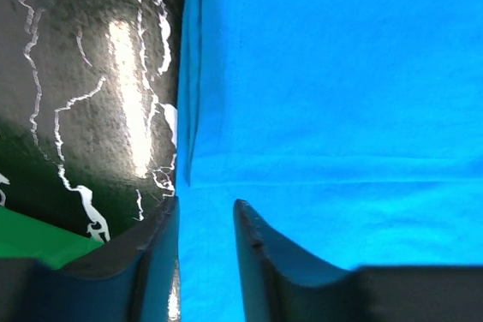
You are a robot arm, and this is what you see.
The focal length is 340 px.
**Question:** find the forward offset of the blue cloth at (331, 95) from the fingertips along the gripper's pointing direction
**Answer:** about 0.052 m

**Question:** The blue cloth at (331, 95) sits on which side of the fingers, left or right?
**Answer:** right

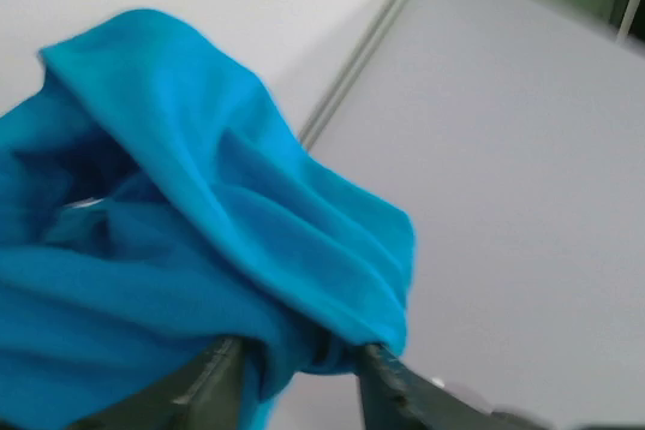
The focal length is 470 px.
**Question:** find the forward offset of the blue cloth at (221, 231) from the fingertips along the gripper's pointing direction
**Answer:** about 0.011 m

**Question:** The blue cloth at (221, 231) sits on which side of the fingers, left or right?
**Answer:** left

